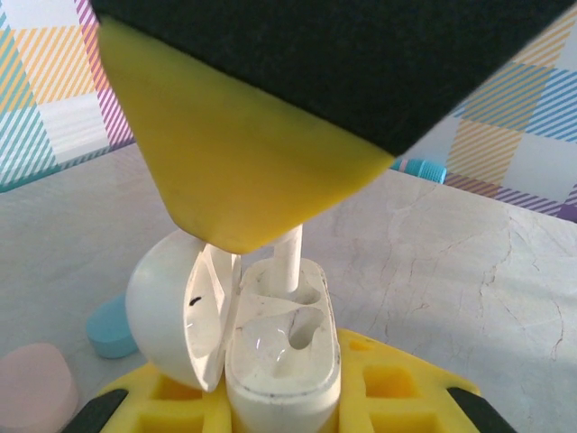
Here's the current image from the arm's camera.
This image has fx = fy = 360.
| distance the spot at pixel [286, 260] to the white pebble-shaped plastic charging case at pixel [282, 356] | 0.9 inches |
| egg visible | Nope |
